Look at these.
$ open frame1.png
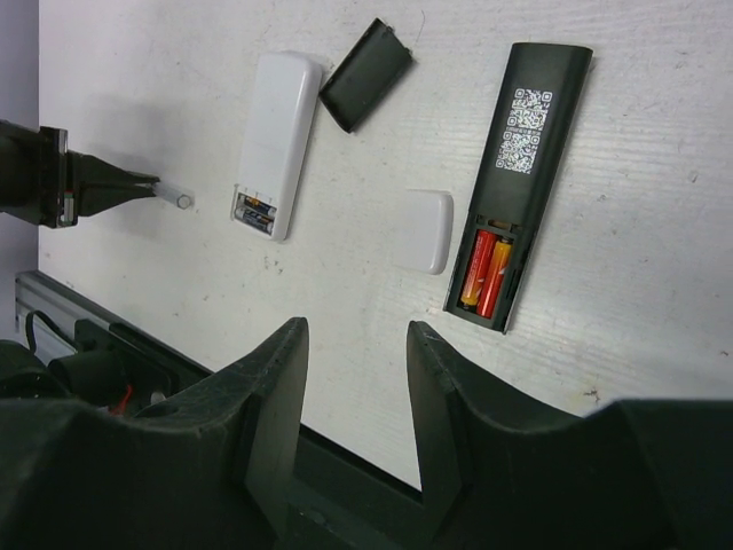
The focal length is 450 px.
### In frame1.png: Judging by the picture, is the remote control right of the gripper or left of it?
right

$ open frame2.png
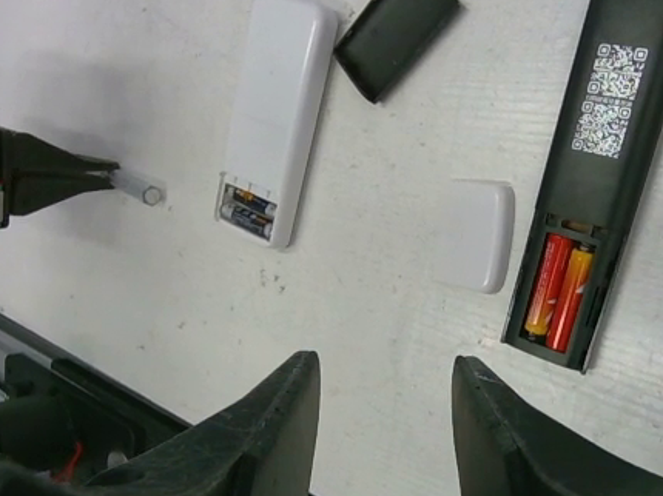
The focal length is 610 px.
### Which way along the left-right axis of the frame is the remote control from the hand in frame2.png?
right

